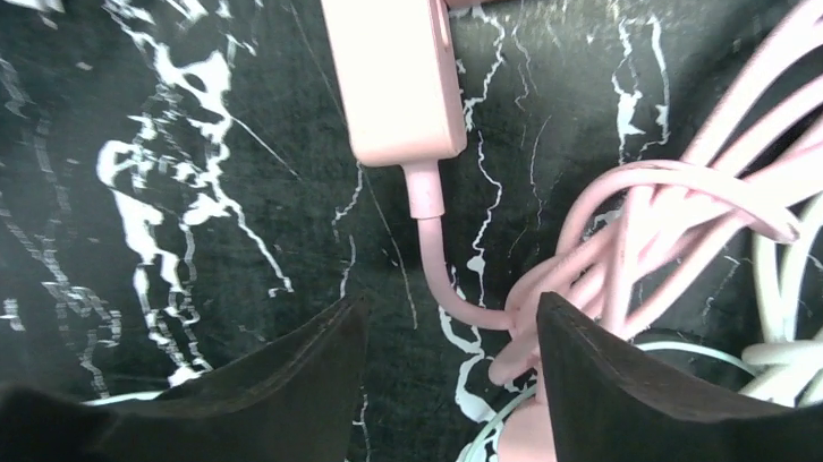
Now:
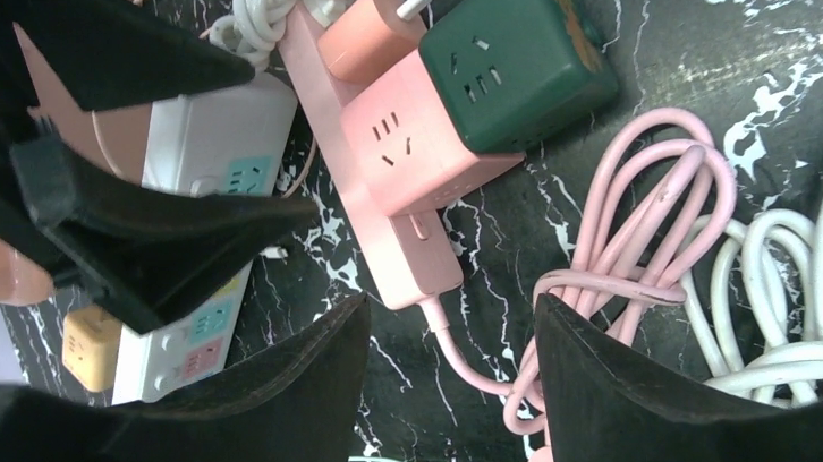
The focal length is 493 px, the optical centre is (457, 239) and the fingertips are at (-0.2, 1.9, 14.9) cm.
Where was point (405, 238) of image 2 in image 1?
[435, 32]
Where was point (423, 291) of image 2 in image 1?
[446, 147]
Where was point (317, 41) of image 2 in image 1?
out of view
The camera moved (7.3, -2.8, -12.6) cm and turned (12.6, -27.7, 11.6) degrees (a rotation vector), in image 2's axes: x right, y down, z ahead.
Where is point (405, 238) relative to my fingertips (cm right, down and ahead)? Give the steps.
Match in image 1: (435, 32)
Lens distortion: small
Without the rotation = (435, 32) rotated by (-12.6, 27.7, -11.6) degrees = (647, 124)
Parallax in x = 647 - 405 = 242 px
Pixels from centre = 647 - 457 = 190 px
Depth = (focal length * move right - pixels from centre * move ahead) / parallax = (493 * 7.3 - 190 * (-12.6)) / 242 = (3598.9 - (-2394)) / 242 = 5992.9 / 242 = 24.8 cm
Right of the camera = (x - centre x) * depth / focal length = (405 - 457) * 24.8 / 493 = -2.6 cm
Down from the camera = (y - centre y) * depth / focal length = (238 - 239) * 24.8 / 493 = -0.1 cm
Offset = (right, down, depth) - fingertips = (-2.6, -0.1, 24.8) - (-0.2, 1.9, 14.9) = (-2.4, -2.0, 9.9) cm
Between the fingers? no
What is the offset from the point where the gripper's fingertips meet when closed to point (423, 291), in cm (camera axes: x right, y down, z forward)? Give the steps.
Match in image 1: (446, 147)
Lens distortion: small
Without the rotation = (446, 147) rotated by (-12.6, 27.7, -11.6) degrees = (690, 232)
Parallax in x = 690 - 423 = 267 px
Pixels from centre = 690 - 457 = 233 px
Depth = (focal length * move right - pixels from centre * move ahead) / parallax = (493 * 7.3 - 233 * (-12.6)) / 267 = (3598.9 - (-2935.8)) / 267 = 6534.7 / 267 = 24.5 cm
Right of the camera = (x - centre x) * depth / focal length = (423 - 457) * 24.5 / 493 = -1.7 cm
Down from the camera = (y - centre y) * depth / focal length = (291 - 239) * 24.5 / 493 = 2.6 cm
Offset = (right, down, depth) - fingertips = (-1.7, 2.6, 24.5) - (-0.2, 1.9, 14.9) = (-1.5, 0.7, 9.6) cm
Between the fingers? no
